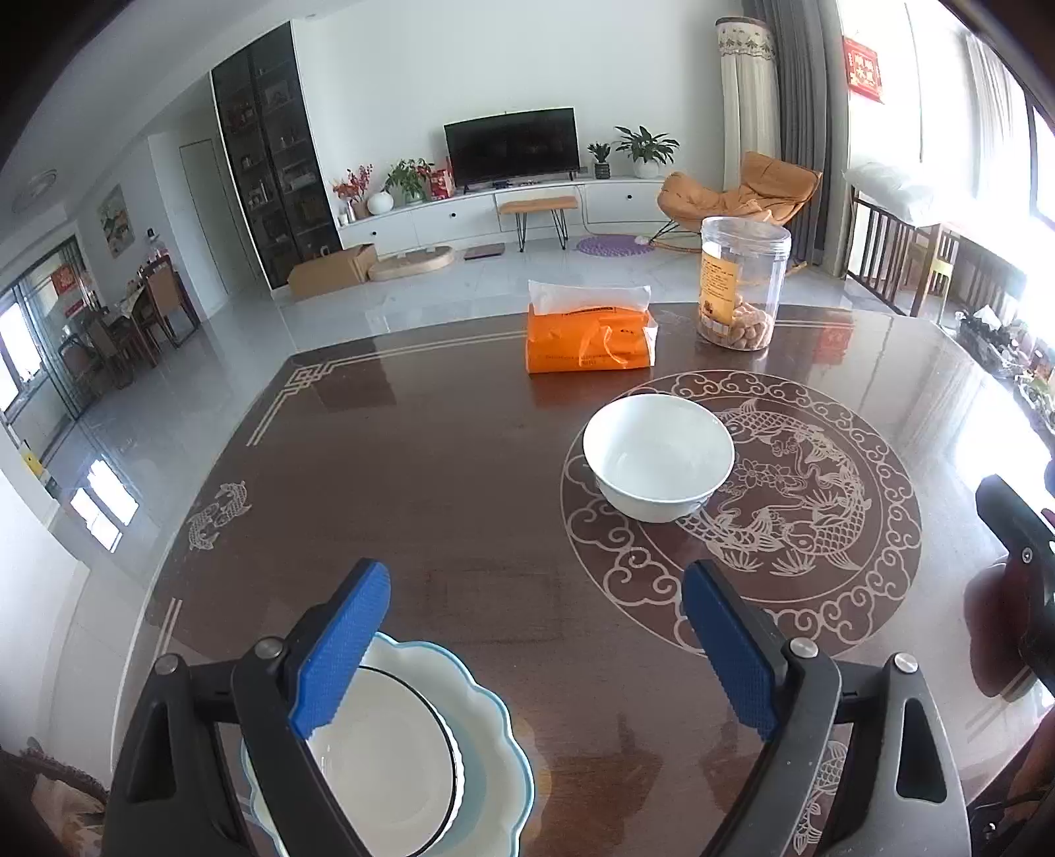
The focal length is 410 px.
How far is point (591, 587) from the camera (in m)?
0.275
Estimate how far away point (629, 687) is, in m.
0.220
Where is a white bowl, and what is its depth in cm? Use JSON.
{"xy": [661, 453], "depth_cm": 32.3}
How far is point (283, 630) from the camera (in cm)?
26.6
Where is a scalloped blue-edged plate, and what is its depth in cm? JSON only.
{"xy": [500, 784], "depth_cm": 15.2}
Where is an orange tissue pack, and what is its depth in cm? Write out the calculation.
Pixel: (580, 328)
Edges: (527, 327), (656, 333)
Size in pixels = sqrt((656 - 527)^2 + (333 - 327)^2) = 129 px
True size ≈ 14.5 cm
Depth = focal length * true size / size in pixels = 410 * 14.5 / 129 = 46.1 cm
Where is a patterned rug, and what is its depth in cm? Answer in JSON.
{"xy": [595, 245], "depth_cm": 229.0}
